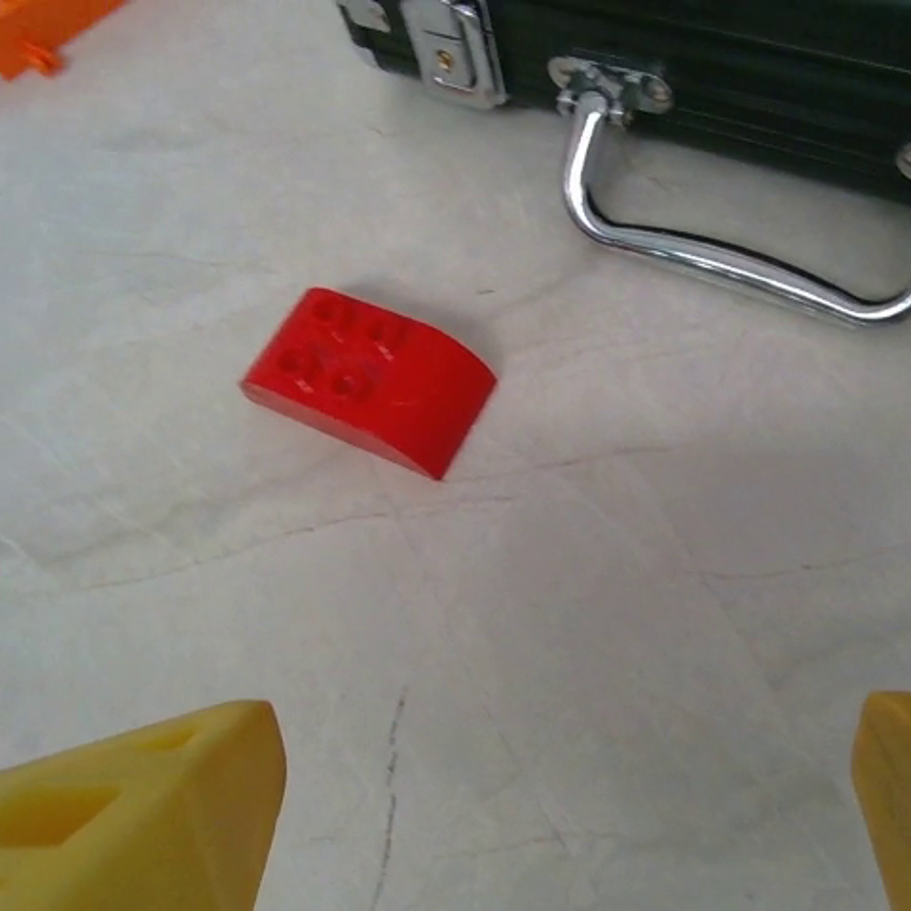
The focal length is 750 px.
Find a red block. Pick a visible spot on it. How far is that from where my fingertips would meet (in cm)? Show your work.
Where the fingertips would meet: at (566, 739), depth ≈ 9.3 cm
Red block: at (371, 380), depth ≈ 18.2 cm
Ahead = object depth - fingertip depth = 18.2 - 9.3 = 8.9 cm
Right of the fingertips ≈ -4.6 cm
Down from the fingertips ≈ -5.4 cm
Distance = sqrt(ahead^2 + right^2 + down^2) = sqrt(8.9^2 + (-4.6)^2 + (-5.4)^2) = 11.4 cm
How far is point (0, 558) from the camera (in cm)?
19.9
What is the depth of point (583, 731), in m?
0.160
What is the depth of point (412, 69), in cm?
23.4
